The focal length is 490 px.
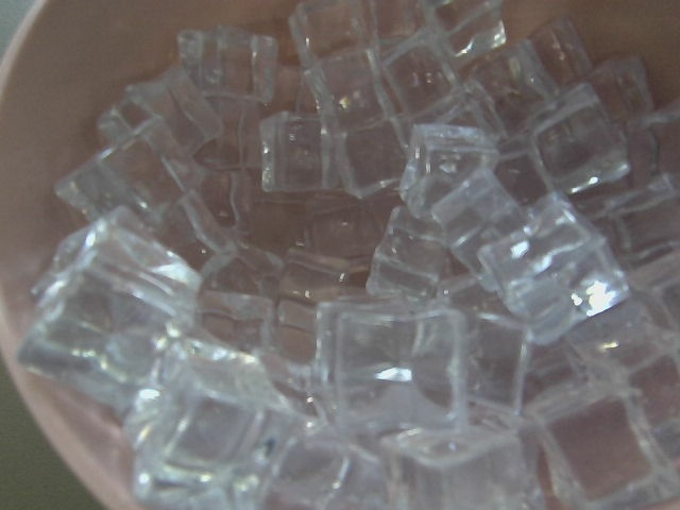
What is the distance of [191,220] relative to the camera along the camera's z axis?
0.17 meters

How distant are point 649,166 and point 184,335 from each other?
152 millimetres

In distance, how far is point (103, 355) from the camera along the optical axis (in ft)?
0.34

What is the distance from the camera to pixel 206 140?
0.559 feet

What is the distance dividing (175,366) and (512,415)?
8.3 centimetres

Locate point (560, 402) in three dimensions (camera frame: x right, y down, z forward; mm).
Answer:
(55, 36, 124)

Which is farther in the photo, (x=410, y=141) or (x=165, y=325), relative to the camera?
(x=410, y=141)

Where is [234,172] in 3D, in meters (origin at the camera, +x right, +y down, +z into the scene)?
(-0.038, -0.031, 0.178)

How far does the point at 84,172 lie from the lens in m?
0.14

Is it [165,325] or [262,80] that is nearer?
[165,325]

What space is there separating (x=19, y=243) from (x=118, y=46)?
0.07 m

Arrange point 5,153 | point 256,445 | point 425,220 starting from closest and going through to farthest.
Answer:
point 256,445, point 5,153, point 425,220

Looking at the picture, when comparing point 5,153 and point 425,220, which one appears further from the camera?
point 425,220

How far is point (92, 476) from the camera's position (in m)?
0.10

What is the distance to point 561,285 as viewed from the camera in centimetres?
13.9

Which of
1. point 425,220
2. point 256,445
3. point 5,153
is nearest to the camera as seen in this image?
point 256,445

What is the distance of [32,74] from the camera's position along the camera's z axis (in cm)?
13.4

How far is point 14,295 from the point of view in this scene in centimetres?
11.5

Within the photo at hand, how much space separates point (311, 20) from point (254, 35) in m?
0.02

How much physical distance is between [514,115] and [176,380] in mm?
139

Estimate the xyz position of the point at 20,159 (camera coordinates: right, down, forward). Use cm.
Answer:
(-8.7, -2.7, 13.4)

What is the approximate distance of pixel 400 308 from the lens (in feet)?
0.43

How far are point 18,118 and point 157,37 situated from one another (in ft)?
0.17
